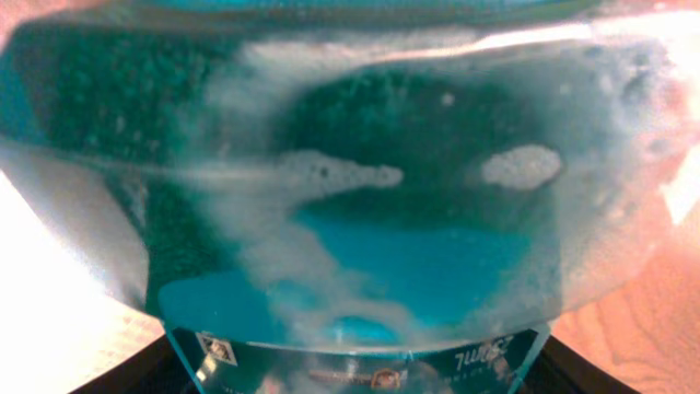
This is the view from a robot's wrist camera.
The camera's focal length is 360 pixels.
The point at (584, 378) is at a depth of 0.060 m.
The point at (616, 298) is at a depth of 0.251 m.
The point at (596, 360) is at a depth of 0.281 m.
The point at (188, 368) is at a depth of 0.072 m.
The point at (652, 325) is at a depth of 0.308 m.
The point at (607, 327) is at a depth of 0.265 m.
